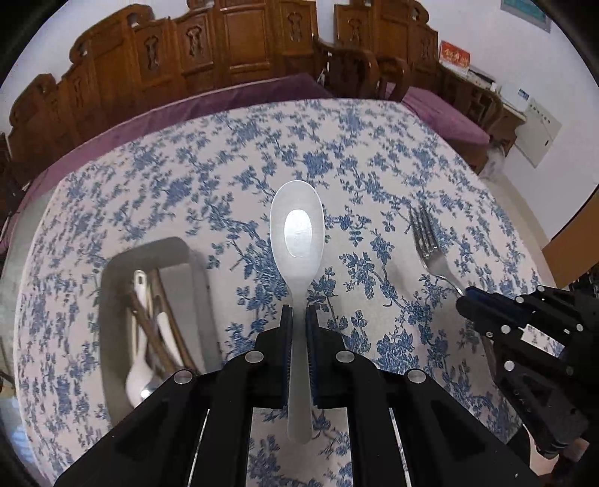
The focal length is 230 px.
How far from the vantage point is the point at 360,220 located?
29.7 centimetres

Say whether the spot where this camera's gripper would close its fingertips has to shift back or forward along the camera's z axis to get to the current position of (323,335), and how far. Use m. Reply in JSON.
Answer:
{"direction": "back", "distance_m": 0.034}

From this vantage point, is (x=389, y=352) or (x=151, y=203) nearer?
(x=389, y=352)

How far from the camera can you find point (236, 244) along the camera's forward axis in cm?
27.5

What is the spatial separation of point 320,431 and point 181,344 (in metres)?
0.165

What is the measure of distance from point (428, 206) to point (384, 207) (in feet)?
0.269

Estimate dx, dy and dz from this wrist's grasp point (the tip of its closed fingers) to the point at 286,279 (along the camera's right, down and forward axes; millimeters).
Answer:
(-7, -21, 1)

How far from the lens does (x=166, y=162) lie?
0.365 metres

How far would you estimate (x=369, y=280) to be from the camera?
0.255m

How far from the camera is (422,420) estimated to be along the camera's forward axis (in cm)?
4.7

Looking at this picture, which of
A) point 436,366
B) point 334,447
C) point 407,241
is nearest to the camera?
point 334,447

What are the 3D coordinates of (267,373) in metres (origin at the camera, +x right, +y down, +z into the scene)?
(-0.011, 0.043, 0.076)

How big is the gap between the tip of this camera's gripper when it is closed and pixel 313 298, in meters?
0.114

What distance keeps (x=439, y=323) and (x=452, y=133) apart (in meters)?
0.885

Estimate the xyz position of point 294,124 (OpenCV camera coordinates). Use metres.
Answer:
(-0.009, -0.269, 0.423)

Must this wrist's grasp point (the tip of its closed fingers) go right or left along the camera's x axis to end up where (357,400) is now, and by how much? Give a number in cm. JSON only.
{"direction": "right", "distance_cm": 1.8}

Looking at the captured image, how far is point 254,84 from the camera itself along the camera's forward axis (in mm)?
826

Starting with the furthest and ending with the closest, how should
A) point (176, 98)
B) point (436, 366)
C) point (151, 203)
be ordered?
point (176, 98), point (151, 203), point (436, 366)

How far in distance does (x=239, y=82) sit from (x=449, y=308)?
1185mm

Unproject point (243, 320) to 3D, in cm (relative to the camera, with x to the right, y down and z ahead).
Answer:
(-5.8, 6.8, 22.8)

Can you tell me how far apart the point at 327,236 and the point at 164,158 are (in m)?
0.359

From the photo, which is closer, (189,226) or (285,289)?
(285,289)

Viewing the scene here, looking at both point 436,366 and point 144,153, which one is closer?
point 436,366

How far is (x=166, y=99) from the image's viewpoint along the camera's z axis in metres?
0.792

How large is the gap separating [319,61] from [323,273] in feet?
3.704

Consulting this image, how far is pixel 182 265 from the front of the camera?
252 mm

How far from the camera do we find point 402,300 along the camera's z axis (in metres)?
0.242
